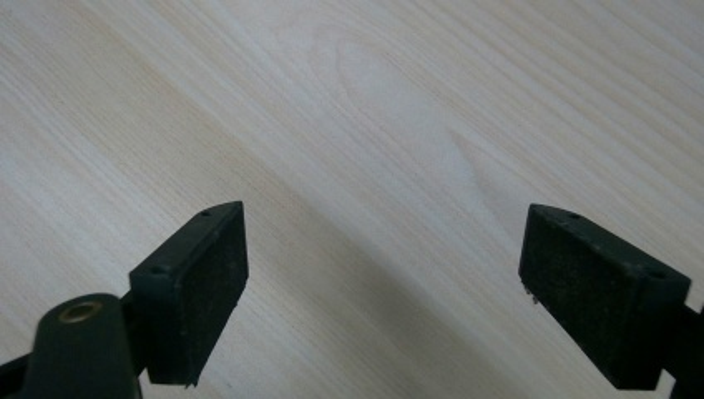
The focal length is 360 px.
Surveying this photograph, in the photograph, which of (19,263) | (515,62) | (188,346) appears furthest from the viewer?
(515,62)

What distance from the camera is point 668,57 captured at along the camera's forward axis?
0.596 ft

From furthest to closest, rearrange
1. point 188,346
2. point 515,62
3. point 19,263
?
point 515,62 > point 19,263 > point 188,346

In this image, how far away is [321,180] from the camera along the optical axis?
0.533 ft

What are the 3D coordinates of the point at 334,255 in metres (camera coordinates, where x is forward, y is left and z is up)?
(0.156, 0.007, -0.024)

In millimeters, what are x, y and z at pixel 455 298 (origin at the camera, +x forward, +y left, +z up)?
(155, -45, -43)

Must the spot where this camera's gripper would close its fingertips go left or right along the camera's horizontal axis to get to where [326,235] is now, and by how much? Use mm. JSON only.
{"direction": "left", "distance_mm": 20}

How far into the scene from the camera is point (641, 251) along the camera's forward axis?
70 mm

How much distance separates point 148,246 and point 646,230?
22.2 cm

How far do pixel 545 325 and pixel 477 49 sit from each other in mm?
132

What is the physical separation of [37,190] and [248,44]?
0.374 ft

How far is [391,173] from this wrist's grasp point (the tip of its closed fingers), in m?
0.056

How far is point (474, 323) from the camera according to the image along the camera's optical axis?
0.153 meters

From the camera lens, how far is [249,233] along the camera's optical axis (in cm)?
15.7

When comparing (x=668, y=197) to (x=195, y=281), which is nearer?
(x=195, y=281)

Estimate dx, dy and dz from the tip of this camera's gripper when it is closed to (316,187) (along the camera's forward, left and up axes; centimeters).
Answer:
(4.9, 2.4, 1.2)

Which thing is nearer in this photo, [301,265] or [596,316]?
[596,316]

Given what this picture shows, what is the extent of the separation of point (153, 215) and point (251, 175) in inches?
1.79

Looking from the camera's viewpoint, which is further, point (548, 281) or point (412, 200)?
point (412, 200)

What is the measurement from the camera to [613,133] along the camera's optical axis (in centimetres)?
17.2

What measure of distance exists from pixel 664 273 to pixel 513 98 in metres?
0.128

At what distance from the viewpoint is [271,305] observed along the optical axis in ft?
0.496

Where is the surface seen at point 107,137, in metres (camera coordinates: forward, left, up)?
(0.162, 0.111, 0.028)

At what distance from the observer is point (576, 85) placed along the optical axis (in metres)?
0.177

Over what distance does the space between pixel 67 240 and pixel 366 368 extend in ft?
0.452

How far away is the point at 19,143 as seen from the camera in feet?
0.526

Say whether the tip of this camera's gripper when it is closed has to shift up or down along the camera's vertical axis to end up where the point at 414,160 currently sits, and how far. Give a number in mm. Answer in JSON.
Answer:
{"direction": "up", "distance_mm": 24}
